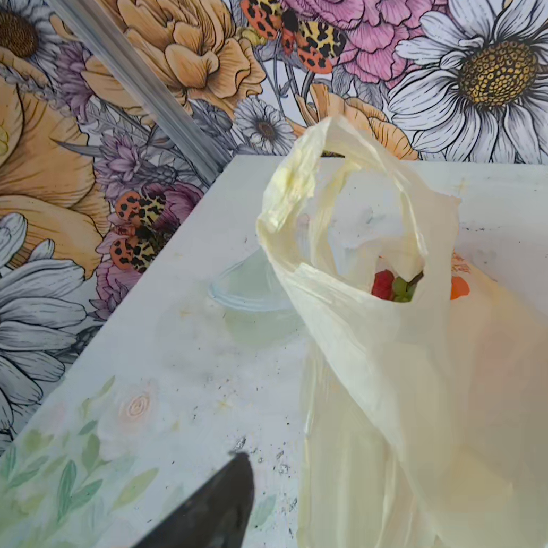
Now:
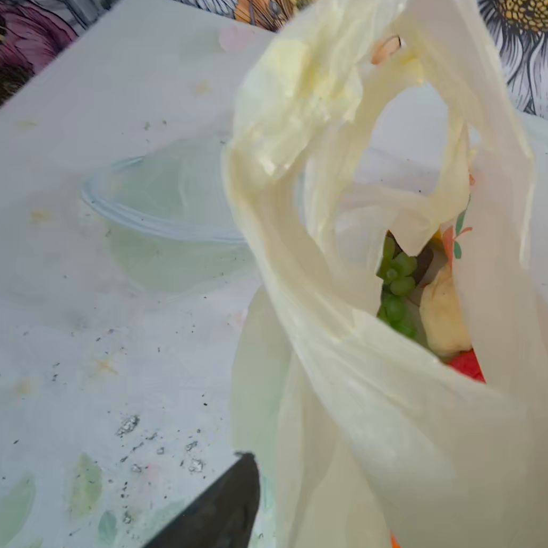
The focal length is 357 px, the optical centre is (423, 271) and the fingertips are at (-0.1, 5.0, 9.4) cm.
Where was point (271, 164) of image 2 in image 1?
[276, 221]
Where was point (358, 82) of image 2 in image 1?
[313, 179]
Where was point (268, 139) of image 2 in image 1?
[274, 212]
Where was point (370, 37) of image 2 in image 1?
[314, 159]
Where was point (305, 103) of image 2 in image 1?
[289, 193]
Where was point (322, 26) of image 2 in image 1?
[292, 160]
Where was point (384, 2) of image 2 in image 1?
[316, 143]
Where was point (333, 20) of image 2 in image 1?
[297, 156]
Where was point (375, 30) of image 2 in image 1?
[316, 156]
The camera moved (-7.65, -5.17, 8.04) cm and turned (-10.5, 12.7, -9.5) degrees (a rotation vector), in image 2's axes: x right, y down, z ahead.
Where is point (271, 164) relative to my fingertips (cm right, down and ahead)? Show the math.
Match in image 1: (276, 221)
Lens distortion: small
With the camera's turn undone = (276, 221) rotated by (10.5, -12.7, 9.5) degrees = (180, 104)
Disparity in x = 180 - 271 = -91 px
Pixels from centre = 180 - 423 = -243 px
Depth = (focal length × move right - pixels from centre × move ahead) / disparity = (357 × (-7.65) - (-243) × 8.04) / (-91) = (-2731.05 - (-1953.72)) / (-91) = -777.33 / (-91) = 8.5 cm
Right of the camera ≈ -3.7 cm
Down from the camera ≈ -2.4 cm
Offset = (right, down, depth) - fingertips = (-3.7, -2.4, 8.5) - (-0.1, 5.0, 9.4) = (-3.6, -7.4, -0.9) cm
If I closed now, would that point be between the fingertips? no
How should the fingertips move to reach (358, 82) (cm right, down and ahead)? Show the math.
Match in image 1: (313, 179)
Lens distortion: small
With the camera's turn undone = (313, 179) rotated by (10.5, -12.7, 9.5) degrees = (232, 63)
Disparity in x = 232 - 358 = -126 px
Pixels from centre = 232 - 423 = -191 px
Depth = (focal length × move right - pixels from centre × move ahead) / disparity = (357 × (-7.65) - (-191) × 8.04) / (-126) = (-2731.05 - (-1535.64)) / (-126) = -1195.41 / (-126) = 9.5 cm
Right of the camera ≈ -1.7 cm
Down from the camera ≈ -4.7 cm
Offset = (right, down, depth) - fingertips = (-1.7, -4.7, 9.5) - (-0.1, 5.0, 9.4) = (-1.6, -9.7, 0.1) cm
If I closed now, would that point be between the fingertips? no
